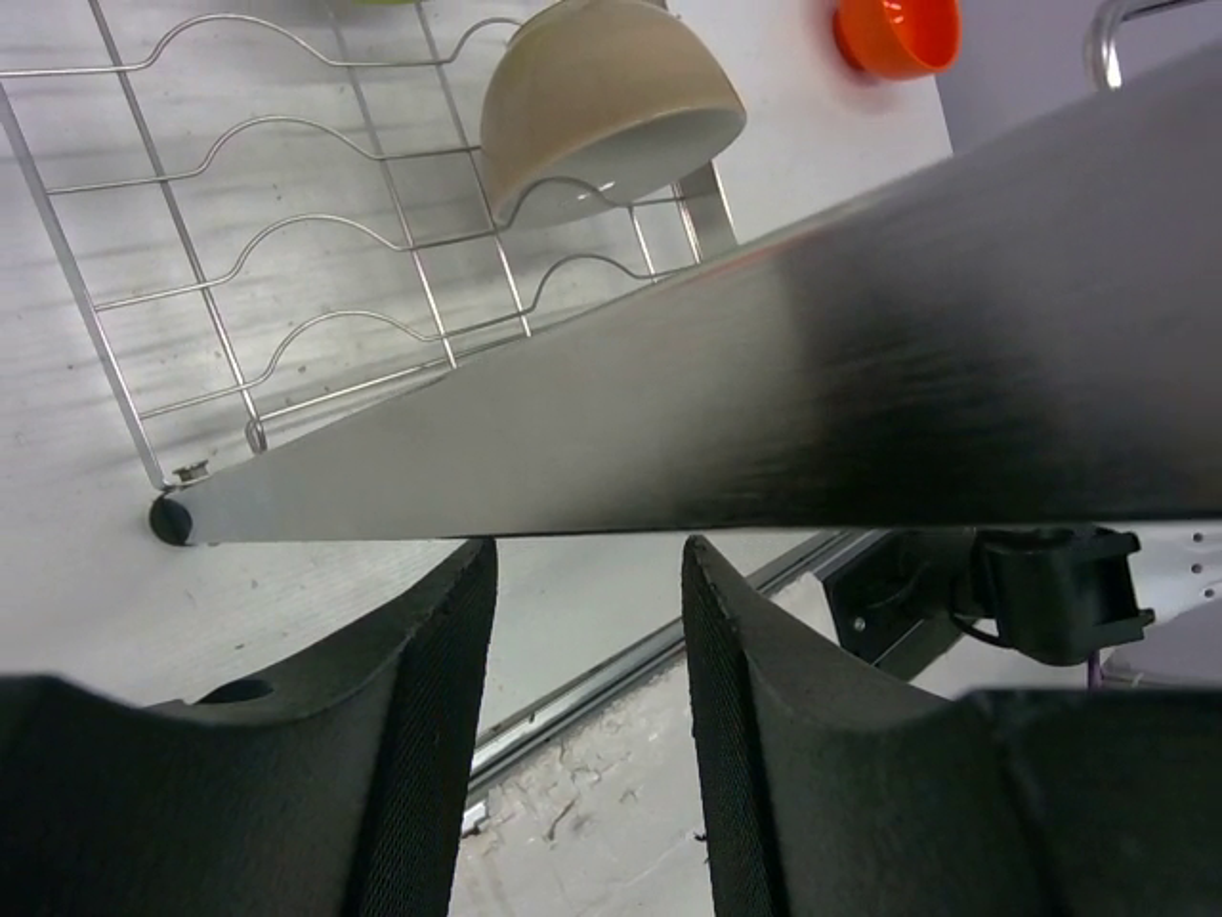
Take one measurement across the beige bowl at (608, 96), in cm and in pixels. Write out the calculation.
Actual span ≈ 9.8 cm
Edges: (482, 135), (716, 65)
Span in pixels = √((716 - 482)² + (135 - 65)²) = 244 px
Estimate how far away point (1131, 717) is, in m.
0.033
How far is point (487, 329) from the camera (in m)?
0.379
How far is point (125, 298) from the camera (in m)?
0.286
